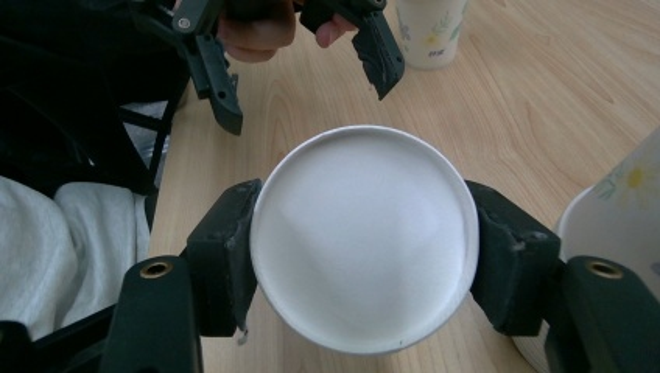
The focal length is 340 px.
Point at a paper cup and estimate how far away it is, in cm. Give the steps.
Position in the image: (365, 229)
Opposite edges: (364, 126), (364, 353)
Apparent size = 353 - 126 = 227 px
Actual size ≈ 5.2 cm
Depth = focal length * actual size / apparent size = 340 * 5.2 / 227 = 7.8 cm
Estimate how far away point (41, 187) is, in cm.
33.8
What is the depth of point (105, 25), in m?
0.30
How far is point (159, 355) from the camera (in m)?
0.05
